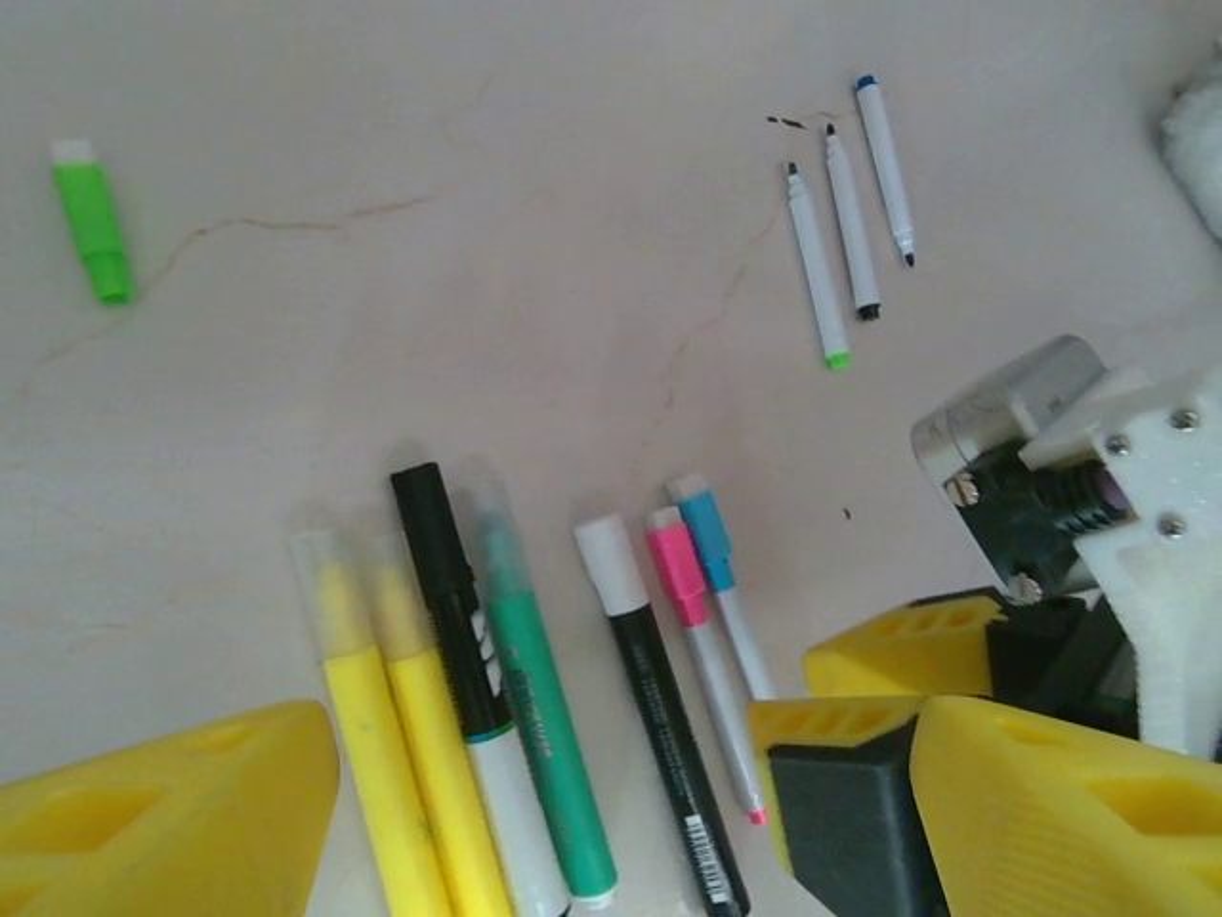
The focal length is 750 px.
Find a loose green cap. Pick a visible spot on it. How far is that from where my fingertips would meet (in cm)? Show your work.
Where the fingertips would meet: at (624, 736), depth ≈ 9.4 cm
Loose green cap: at (94, 230), depth ≈ 19.5 cm
Forward = object depth - fingertip depth = 19.5 - 9.4 = 10.1 cm
Right of the fingertips ≈ -13.8 cm
Down from the fingertips ≈ -9.5 cm
Total distance = sqrt(forward^2 + right^2 + down^2) = sqrt(10.1^2 + (-13.8)^2 + (-9.5)^2) = 19.6 cm
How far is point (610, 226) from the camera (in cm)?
27.5
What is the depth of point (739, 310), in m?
0.295
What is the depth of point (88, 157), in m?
0.198
